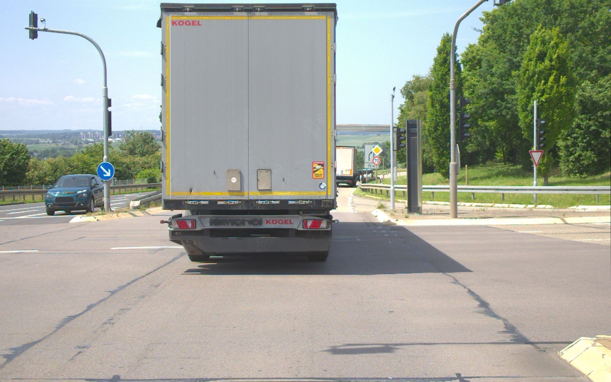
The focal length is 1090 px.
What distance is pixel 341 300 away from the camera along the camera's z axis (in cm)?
1313

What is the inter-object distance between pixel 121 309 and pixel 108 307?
0.69 ft

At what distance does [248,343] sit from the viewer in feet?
32.3

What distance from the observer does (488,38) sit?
3035 inches

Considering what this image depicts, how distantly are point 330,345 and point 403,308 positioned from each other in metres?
2.92

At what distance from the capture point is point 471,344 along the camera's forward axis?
32.3 feet

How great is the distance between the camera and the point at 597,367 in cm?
818

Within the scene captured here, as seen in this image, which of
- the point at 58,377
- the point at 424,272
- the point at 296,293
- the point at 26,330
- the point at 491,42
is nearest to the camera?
the point at 58,377

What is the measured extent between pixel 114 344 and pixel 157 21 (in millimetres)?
6581

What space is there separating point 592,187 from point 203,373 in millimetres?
45455

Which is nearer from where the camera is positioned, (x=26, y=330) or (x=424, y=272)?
(x=26, y=330)

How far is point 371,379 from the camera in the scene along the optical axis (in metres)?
8.09

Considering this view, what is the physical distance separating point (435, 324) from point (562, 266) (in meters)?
7.80

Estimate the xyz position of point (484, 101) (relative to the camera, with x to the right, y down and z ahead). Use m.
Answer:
(11.92, -5.62, 71.66)

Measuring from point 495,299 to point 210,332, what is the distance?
174 inches

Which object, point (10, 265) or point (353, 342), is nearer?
point (353, 342)

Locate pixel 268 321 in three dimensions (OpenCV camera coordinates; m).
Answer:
(-0.37, 1.39, 11.34)

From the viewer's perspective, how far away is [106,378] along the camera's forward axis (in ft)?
26.7

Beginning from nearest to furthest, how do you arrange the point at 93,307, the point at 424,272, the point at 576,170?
the point at 93,307 < the point at 424,272 < the point at 576,170

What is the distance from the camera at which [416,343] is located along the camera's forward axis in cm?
989

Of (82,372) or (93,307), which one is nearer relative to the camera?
(82,372)

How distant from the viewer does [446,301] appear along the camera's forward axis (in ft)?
42.9

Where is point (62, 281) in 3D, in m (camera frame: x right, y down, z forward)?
(-3.37, 1.32, 15.30)
